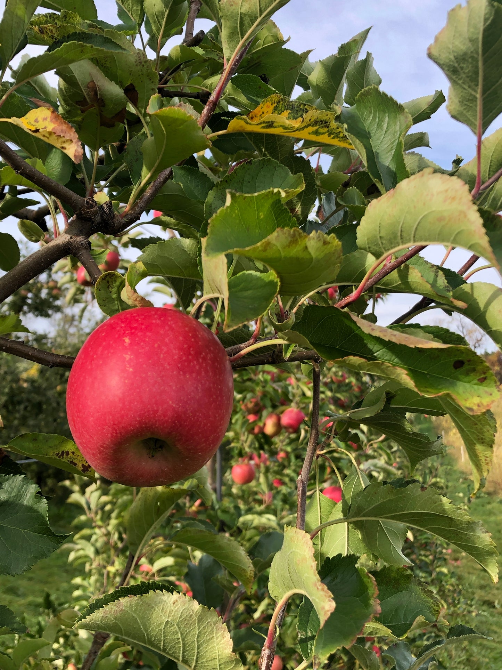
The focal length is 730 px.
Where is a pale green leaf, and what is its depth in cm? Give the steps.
Position in the image: (374, 138)
Edge pixels: (367, 88), (392, 188)
Apparent size = √((392 − 367)² + (188 − 88)²) = 103 px
Physical size ≈ 4.9 cm
Distance = focal length × physical size / apparent size = 730 × 4.9 / 103 = 34.7 cm
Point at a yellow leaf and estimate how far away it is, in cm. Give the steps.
Position in the image: (291, 121)
Edge pixels: (233, 119), (342, 129)
Apparent size = √((342 − 233)² + (129 − 119)²) = 109 px
Physical size ≈ 5.4 cm
Distance = focal length × physical size / apparent size = 730 × 5.4 / 109 = 36.2 cm
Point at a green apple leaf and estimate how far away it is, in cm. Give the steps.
Position in the image: (346, 608)
Edge pixels: (314, 655), (358, 557)
Apparent size = √((358 − 314)² + (655 − 557)²) = 107 px
Physical size ≈ 5.1 cm
Distance = focal length × physical size / apparent size = 730 × 5.1 / 107 = 34.8 cm
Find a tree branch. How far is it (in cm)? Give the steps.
Position in the image: (310, 451)
Edge pixels: (299, 527), (318, 365)
Apparent size = √((318 − 299)² + (527 − 365)²) = 163 px
Physical size ≈ 9.5 cm
Distance = focal length × physical size / apparent size = 730 × 9.5 / 163 = 42.5 cm
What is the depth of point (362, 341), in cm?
32.0
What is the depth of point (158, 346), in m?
0.354
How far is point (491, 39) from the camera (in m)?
0.320
